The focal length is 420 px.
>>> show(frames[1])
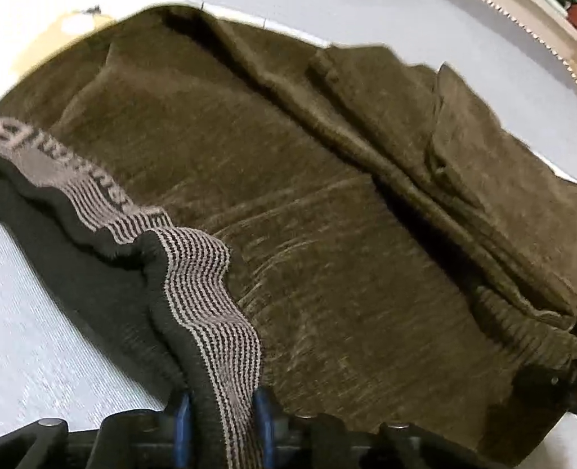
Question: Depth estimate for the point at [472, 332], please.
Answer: 28.3 cm.

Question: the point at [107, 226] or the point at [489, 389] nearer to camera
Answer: The point at [107, 226].

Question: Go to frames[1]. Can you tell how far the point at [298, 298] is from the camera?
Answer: 23.9 cm.

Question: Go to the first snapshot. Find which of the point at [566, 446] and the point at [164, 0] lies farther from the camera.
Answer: The point at [164, 0].

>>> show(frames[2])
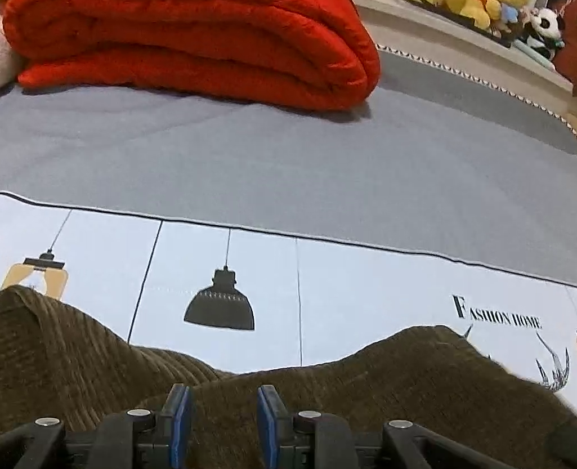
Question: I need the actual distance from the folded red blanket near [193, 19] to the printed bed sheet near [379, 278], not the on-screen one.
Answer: 43.7 cm.

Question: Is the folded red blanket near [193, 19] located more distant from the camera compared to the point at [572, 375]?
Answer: Yes.

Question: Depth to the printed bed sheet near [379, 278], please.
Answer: 41.4 cm.

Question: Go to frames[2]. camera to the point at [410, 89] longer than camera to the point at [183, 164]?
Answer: Yes.

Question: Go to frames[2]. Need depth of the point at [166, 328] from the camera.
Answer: 31.7 cm.

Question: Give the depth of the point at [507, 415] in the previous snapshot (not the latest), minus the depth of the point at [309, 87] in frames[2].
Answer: -38.6 cm.

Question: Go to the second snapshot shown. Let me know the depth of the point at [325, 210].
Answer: 47.7 cm.

